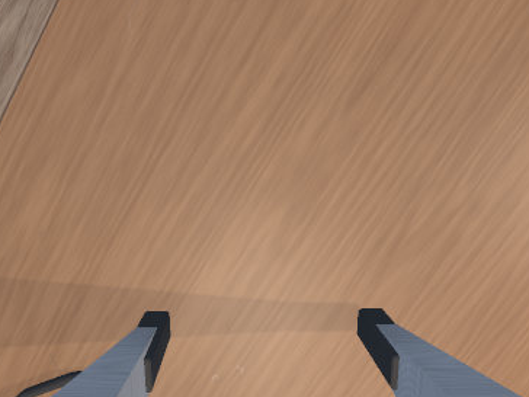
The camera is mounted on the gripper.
Query: Find the depth of the surface at (45,0). Answer in inches.
Result: 31.7
Query: Does the surface at (21,67) lie farther from the camera than the surface at (486,308)?
Result: yes
Query: Tell me the distance from the viewpoint to the surface at (55,246). Answer in inches.
Result: 5.0
Query: Distance from the surface at (55,246) to the surface at (45,0)? Answer in inches.
Result: 38.2
Query: I'm wondering how far the surface at (21,67) is from the surface at (486,308). Answer in inches.
Result: 41.7
